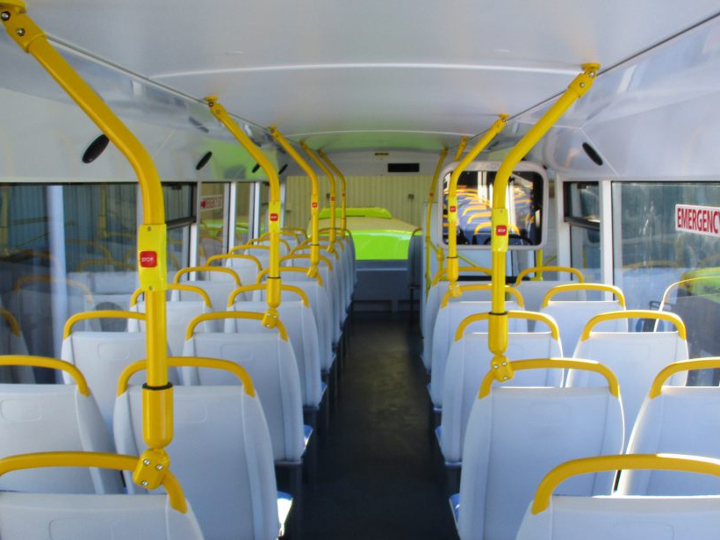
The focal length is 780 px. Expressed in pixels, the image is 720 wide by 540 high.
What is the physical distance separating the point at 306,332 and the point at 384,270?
6.46m

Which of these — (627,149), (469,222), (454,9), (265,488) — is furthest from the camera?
(469,222)

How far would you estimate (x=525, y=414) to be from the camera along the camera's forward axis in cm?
278

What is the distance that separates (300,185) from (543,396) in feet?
49.5

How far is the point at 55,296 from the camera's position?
18.3 ft

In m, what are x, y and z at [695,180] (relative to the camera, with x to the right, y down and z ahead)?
(2.10, -0.56, 4.87)

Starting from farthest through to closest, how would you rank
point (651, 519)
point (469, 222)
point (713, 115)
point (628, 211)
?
point (469, 222)
point (628, 211)
point (713, 115)
point (651, 519)

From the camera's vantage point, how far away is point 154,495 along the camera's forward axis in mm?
1778

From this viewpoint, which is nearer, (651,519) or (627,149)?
(651,519)

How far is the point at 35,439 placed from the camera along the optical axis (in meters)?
2.93

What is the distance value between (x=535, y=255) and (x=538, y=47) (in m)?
5.87

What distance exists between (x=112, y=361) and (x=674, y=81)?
115 inches

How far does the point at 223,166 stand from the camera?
26.3 ft

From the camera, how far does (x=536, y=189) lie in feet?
25.3

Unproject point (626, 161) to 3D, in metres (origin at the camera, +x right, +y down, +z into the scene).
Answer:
(1.78, -0.73, 5.21)

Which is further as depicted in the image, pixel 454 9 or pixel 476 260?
pixel 476 260

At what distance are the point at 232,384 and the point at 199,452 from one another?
1016 millimetres

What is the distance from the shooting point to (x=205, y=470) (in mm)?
2807

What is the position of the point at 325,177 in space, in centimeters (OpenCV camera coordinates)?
(-69, -184, 1553)

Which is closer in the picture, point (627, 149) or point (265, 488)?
point (265, 488)

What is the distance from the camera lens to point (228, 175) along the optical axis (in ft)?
27.6

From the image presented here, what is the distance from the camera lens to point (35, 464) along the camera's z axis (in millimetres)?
1944

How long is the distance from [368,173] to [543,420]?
26.9 feet
